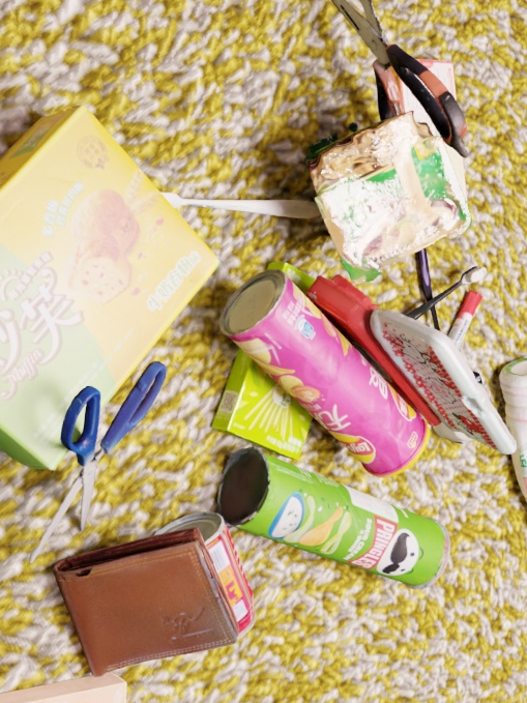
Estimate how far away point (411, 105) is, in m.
0.912
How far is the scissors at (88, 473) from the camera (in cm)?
68.2
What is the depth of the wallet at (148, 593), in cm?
72.7
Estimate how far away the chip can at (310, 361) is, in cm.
80.7
